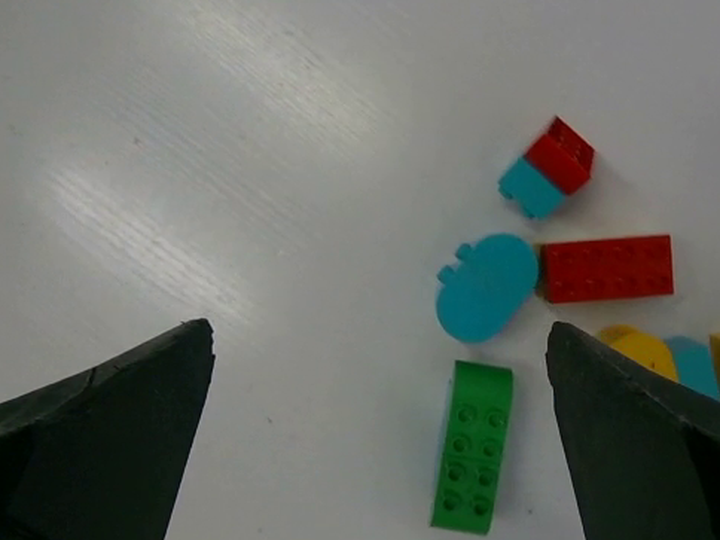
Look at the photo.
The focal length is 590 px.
How long is the green brick @ (481, 402), as best you can tell?
A) 9cm
B) 17cm
C) 32cm
A
Give your best guess for how wide the green brick @ (481, 402) is. [centimetres]
3cm
